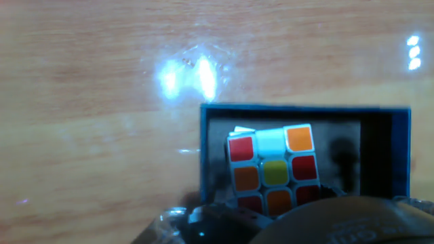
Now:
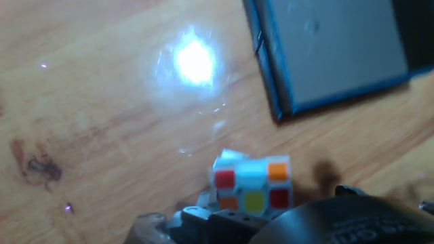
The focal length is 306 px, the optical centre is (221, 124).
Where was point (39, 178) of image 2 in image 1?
out of view
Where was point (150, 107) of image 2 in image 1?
[58, 219]
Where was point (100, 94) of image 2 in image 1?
[10, 190]
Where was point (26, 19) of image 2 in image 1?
out of view
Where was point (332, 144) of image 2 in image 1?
out of view
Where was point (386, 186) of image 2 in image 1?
out of view
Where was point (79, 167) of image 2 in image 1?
out of view
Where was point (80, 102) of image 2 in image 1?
out of view
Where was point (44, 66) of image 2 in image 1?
out of view
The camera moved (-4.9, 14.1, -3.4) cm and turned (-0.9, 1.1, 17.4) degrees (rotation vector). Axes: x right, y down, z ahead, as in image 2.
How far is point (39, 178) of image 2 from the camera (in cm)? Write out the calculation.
Match in image 1: out of view, so can't triangulate
Depth ≈ 30.7 cm
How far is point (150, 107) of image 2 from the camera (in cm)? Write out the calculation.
Match in image 1: (58, 219)
Lens distortion: small
With the camera's turn undone = (58, 219) rotated by (0.9, -1.1, -17.4) degrees = (87, 260)
Parallax in y = 260 - 107 = 153 px
Pixels from centre = 260 - 124 = 136 px
Depth = (focal length · move down - pixels from centre · move ahead) / parallax = (306 · 14.1 - 136 · (-3.4)) / 153 = (4314.6 - (-462.4)) / 153 = 4777 / 153 = 31.2 cm
